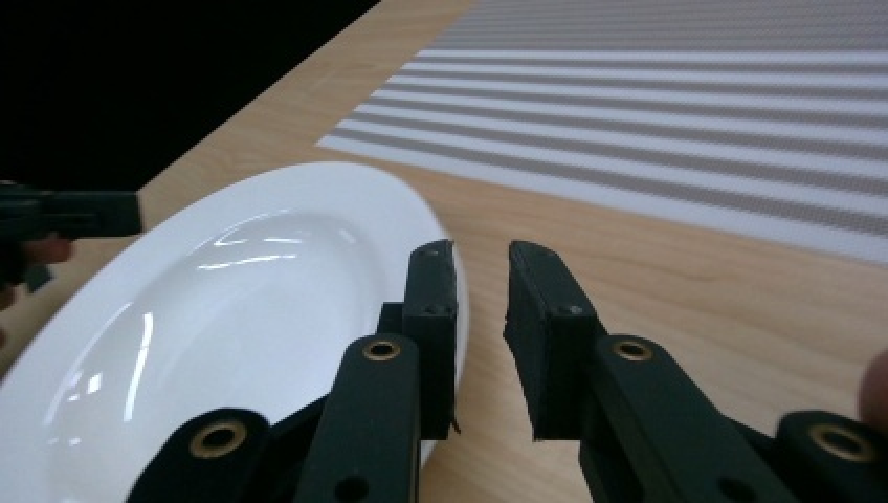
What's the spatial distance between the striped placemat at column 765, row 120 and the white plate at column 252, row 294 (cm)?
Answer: 28.7 cm.
